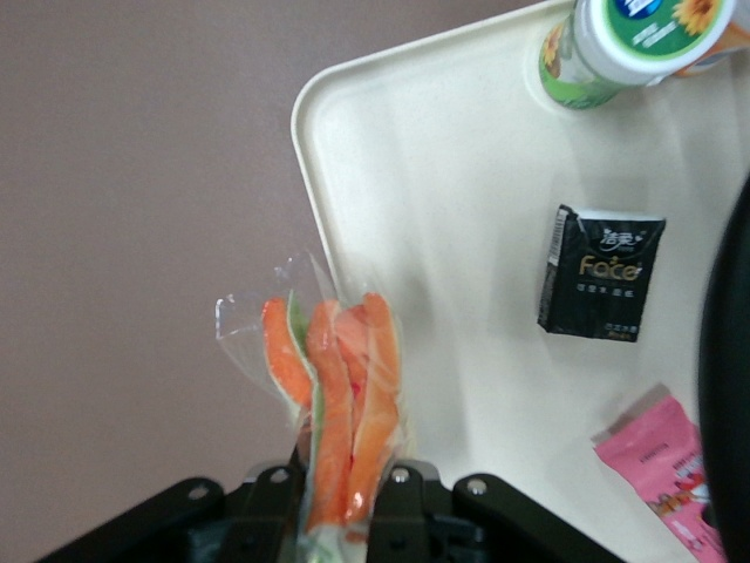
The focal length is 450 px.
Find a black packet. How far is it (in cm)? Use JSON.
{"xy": [602, 251], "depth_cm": 24.1}
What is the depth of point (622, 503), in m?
0.300
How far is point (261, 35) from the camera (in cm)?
26.2
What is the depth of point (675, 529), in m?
0.266
